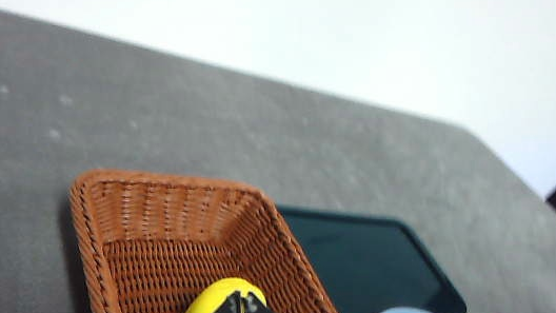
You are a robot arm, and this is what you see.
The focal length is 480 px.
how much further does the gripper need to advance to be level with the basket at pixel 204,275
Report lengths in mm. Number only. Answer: 272
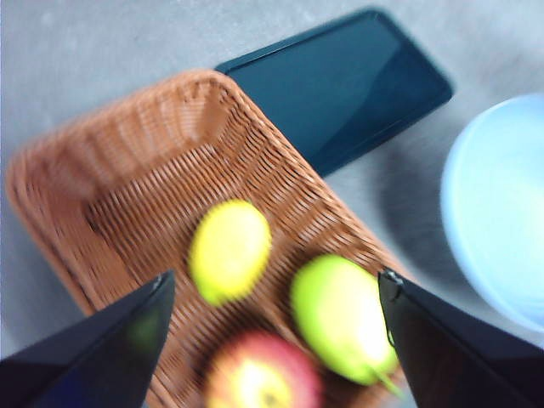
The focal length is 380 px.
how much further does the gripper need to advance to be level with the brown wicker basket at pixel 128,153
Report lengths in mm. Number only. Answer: 218
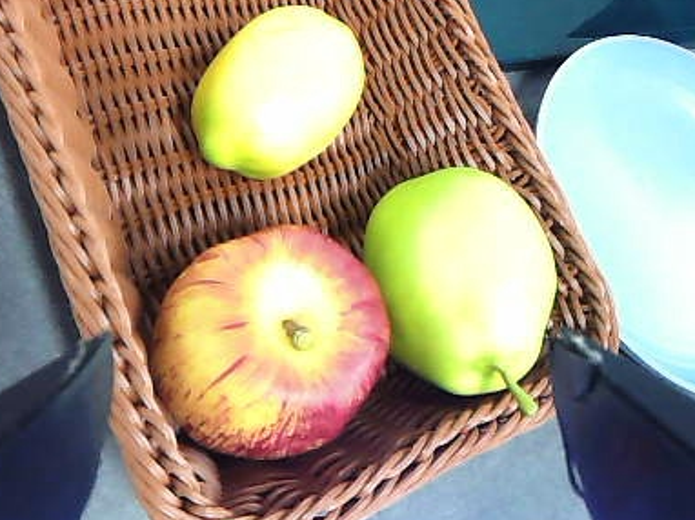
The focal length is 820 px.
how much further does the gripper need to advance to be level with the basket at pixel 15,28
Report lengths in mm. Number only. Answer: 148
